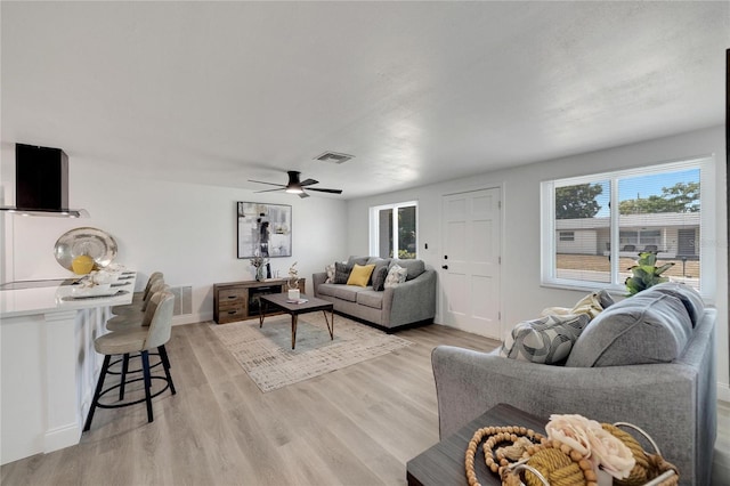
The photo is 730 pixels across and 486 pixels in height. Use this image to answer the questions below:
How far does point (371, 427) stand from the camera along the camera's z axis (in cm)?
213

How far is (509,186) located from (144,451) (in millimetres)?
4360

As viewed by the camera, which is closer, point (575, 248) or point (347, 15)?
point (347, 15)

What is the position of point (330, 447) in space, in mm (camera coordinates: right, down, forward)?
(-224, 1315, 1926)

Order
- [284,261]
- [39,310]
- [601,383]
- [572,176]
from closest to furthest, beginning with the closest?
[601,383]
[39,310]
[572,176]
[284,261]

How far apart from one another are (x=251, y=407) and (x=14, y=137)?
10.5 feet

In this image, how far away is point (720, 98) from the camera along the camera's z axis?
1992mm

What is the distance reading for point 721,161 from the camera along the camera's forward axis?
2.46 metres

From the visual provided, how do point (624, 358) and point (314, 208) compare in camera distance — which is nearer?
point (624, 358)

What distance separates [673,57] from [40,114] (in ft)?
13.4

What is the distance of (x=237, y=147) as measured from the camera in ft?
10.0

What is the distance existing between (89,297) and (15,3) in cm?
178

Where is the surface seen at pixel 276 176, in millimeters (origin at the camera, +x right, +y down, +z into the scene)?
(-1281, -967, 4344)

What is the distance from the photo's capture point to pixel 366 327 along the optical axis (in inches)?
180

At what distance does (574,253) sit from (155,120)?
432 centimetres

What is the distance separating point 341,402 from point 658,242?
329 cm

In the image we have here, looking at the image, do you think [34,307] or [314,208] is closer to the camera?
[34,307]

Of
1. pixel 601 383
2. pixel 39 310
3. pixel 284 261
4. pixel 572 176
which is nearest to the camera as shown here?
pixel 601 383

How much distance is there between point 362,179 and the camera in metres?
4.57

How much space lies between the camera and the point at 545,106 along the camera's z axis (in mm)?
2123

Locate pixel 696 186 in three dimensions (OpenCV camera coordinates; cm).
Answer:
(295, -50, 266)

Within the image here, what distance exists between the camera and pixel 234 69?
1.66 m

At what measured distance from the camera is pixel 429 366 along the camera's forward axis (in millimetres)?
3156
